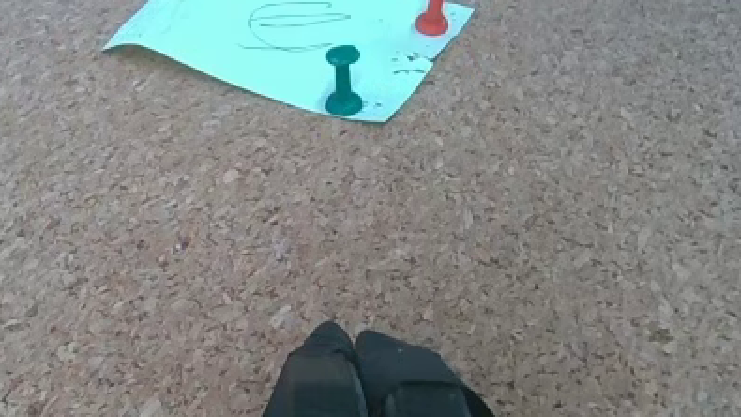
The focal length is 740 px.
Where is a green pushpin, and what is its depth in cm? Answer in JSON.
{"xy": [344, 85], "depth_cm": 15.0}
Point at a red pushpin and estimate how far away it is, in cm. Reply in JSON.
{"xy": [436, 4], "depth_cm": 16.5}
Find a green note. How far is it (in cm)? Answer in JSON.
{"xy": [272, 29], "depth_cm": 17.5}
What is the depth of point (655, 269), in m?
0.118
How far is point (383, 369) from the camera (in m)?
0.087
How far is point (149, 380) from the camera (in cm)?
11.1
